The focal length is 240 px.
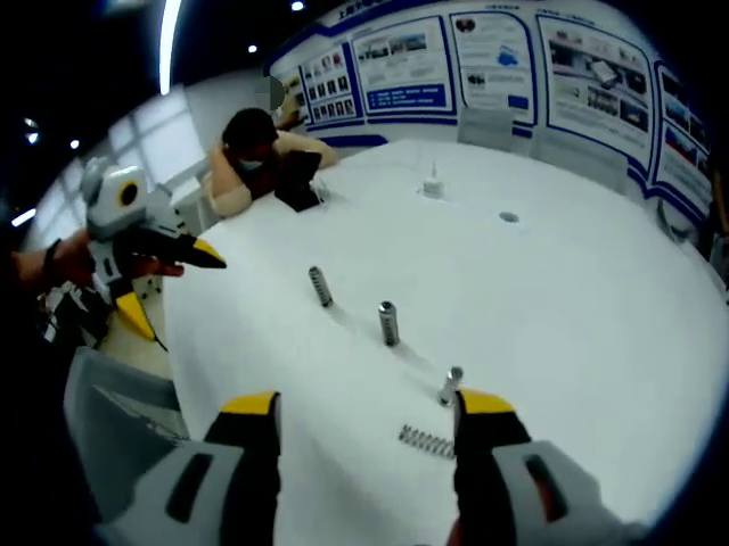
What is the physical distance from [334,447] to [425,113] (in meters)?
2.546

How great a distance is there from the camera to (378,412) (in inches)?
7.57

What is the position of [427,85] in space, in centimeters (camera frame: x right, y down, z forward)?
(55.6, -183.7, 163.1)

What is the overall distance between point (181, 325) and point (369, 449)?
362 mm

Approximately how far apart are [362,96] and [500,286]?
113.97 inches

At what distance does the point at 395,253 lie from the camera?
0.356 meters

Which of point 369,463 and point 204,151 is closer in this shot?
point 369,463

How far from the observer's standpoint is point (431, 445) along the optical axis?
16.0cm

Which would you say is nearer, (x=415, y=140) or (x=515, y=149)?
(x=415, y=140)

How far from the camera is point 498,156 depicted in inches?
27.61

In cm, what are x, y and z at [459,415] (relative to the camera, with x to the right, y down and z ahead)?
(3.7, 5.5, 8.2)

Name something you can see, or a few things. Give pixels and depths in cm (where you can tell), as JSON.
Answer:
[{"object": "bare pin", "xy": [452, 386]}, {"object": "loose spring", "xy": [427, 439], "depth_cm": 16.5}, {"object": "person", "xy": [245, 159]}]

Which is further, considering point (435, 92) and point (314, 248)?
point (435, 92)

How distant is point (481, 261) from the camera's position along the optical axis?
1.028 feet

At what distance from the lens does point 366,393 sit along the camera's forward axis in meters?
0.209

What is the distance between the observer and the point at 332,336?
26.4 centimetres

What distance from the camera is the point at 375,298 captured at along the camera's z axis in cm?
29.6

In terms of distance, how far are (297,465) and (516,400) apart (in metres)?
0.206
